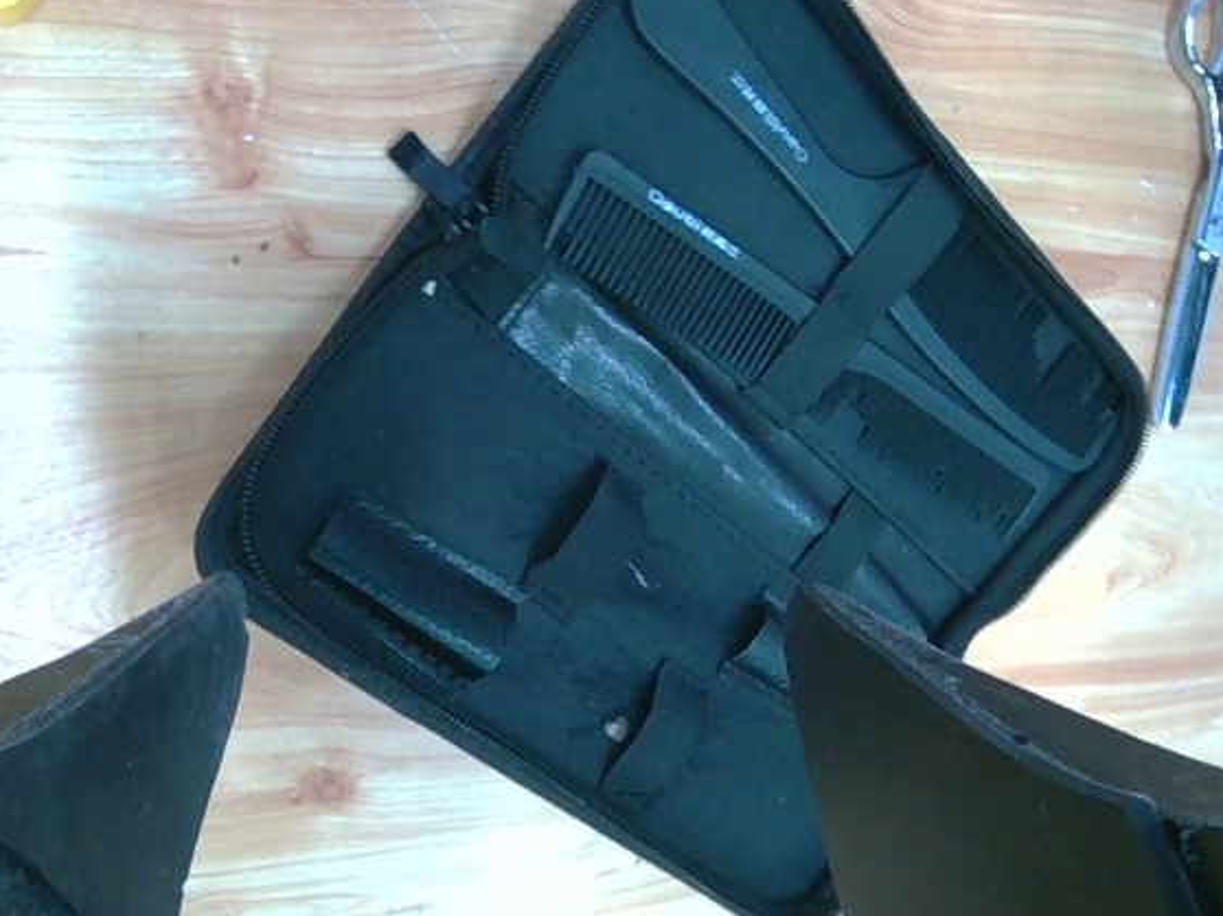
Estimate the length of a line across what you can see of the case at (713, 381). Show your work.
True span ≈ 20.8 cm
Edges: (466, 750), (907, 93)
Span in pixels = √((907 − 466)² + (750 − 93)²) = 791 px
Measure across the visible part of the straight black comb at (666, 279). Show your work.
True span ≈ 3.0 cm
Edges: (639, 317), (705, 225)
Span in pixels = √((705 − 639)² + (317 − 225)²) = 113 px
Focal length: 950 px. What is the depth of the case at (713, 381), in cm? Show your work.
Depth = focal length × true span ÷ span in pixels = 950 × 20.8 ÷ 791 = 25.0 cm
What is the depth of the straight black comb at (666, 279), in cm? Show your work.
Depth = focal length × true span ÷ span in pixels = 950 × 3.0 ÷ 113 = 25.2 cm
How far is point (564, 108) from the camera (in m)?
0.233
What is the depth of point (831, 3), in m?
0.241
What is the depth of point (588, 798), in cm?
25.3
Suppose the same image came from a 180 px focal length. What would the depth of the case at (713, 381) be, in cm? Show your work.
Depth = focal length × true span ÷ span in pixels = 180 × 20.8 ÷ 791 = 4.7 cm
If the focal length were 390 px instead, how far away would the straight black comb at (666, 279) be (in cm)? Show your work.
Depth = focal length × true span ÷ span in pixels = 390 × 3.0 ÷ 113 = 10.4 cm
